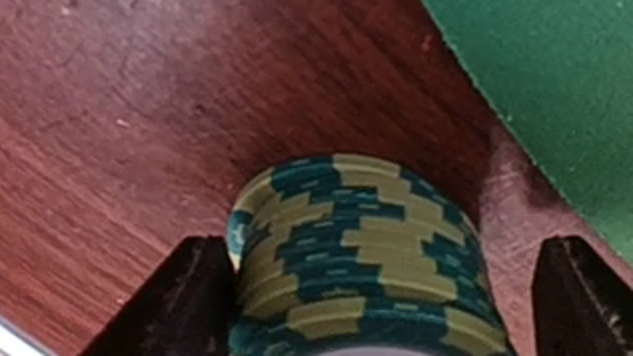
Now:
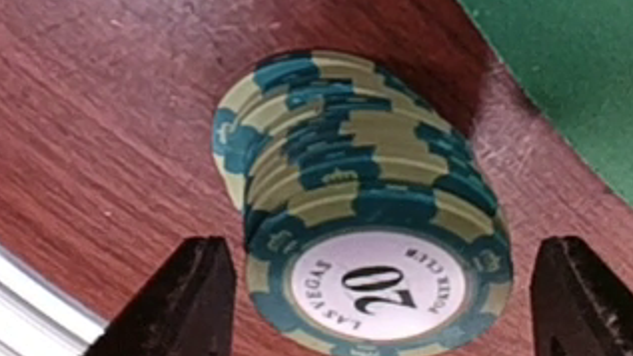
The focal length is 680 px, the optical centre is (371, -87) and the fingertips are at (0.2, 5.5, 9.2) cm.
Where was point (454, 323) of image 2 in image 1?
out of view
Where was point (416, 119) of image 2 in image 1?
[429, 229]
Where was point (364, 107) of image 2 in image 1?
[376, 213]
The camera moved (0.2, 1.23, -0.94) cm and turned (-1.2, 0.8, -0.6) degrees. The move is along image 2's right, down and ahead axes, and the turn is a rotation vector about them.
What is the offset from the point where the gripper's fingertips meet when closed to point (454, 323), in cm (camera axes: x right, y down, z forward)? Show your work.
Same point in image 1: out of view, so can't triangulate
Depth by eye ≈ 8.6 cm
Right of the camera ≈ 1.2 cm
Down from the camera ≈ 6.0 cm
Offset = (right, down, depth) − fingertips = (1.2, 6.0, 8.6) − (0.2, 5.5, 9.2) = (1.0, 0.5, -0.6) cm
Between the fingers? yes
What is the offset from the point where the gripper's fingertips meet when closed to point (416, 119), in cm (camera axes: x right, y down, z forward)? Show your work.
Same point in image 1: (429, 229)
Lens distortion: too large to triangulate
Depth by eye ≈ 9.8 cm
Right of the camera = (x − centre x) × depth / focal length = (416 − 371) × 9.8 / 680 = 0.6 cm
Down from the camera = (y − centre y) × depth / focal length = (119 − (-87)) × 9.8 / 680 = 3.0 cm
Offset = (right, down, depth) − fingertips = (0.6, 3.0, 9.8) − (0.2, 5.5, 9.2) = (0.4, -2.5, 0.6) cm
Between the fingers? no
